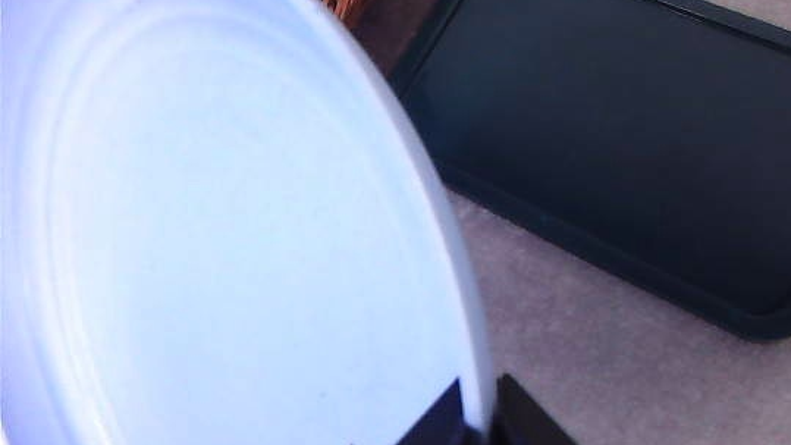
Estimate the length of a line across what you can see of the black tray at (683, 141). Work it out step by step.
True size ≈ 16.3 cm
Opposite edges: (575, 252), (699, 0)
Apparent size = sqrt((699 - 575)^2 + (252 - 0)^2) = 281 px
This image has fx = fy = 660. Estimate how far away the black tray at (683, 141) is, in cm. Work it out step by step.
Depth = focal length * true size / apparent size = 660 * 16.3 / 281 = 38.3 cm
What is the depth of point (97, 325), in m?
0.20
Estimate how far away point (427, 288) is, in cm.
13.2
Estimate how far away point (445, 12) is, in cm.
41.6
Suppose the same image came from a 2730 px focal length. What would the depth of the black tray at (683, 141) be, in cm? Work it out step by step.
Depth = focal length * true size / apparent size = 2730 * 16.3 / 281 = 158.4 cm
